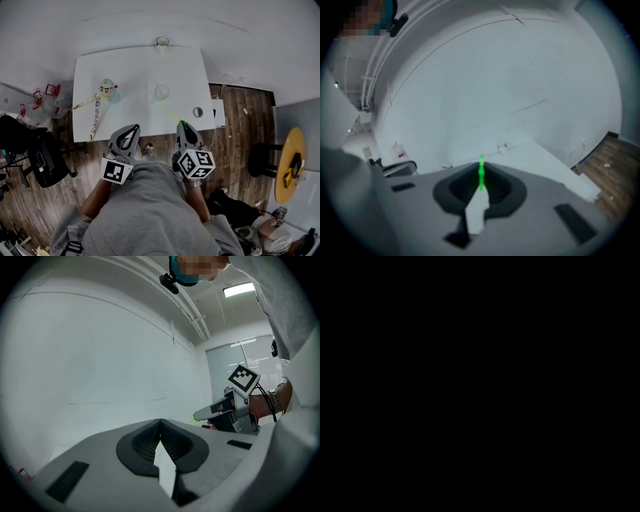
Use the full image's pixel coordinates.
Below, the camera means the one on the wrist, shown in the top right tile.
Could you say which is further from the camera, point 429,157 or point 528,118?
point 429,157

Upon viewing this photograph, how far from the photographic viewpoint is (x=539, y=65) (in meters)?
0.467

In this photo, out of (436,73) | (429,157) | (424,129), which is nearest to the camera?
(436,73)

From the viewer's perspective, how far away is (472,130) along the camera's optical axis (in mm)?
683

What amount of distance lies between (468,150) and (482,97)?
1.731 ft

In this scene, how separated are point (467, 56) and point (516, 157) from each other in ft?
3.200

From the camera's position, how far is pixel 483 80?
1.931ft

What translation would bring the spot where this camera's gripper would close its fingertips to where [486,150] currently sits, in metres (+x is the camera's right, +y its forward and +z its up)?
(0.048, 0.588, -0.189)

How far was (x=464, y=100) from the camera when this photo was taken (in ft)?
2.121

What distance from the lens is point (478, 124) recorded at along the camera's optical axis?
66.5 centimetres

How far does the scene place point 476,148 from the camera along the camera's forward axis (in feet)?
2.325

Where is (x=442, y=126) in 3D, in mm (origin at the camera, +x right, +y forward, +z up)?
(-403, 735, -10)

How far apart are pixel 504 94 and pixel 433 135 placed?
0.851 metres

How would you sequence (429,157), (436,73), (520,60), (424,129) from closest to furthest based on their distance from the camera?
(520,60) < (436,73) < (424,129) < (429,157)

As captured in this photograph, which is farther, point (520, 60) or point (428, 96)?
point (428, 96)

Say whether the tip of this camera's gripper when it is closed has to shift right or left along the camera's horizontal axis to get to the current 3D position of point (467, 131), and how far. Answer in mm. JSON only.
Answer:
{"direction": "left", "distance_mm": 120}

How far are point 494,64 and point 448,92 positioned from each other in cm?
49.2

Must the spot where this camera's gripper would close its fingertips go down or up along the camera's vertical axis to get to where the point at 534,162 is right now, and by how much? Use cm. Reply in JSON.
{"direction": "down", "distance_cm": 17.1}

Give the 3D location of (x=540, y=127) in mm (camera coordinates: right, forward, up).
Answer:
(519, 566, -17)

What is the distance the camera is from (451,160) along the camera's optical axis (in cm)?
79.7

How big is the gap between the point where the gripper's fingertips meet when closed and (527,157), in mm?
492

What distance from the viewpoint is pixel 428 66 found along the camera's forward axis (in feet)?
2.100

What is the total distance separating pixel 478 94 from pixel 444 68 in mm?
470

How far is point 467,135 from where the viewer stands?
0.702 metres

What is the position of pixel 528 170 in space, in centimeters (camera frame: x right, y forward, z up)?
(26.2, 34.5, -25.2)

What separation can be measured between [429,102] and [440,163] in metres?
0.773

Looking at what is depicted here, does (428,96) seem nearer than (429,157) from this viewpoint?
Yes
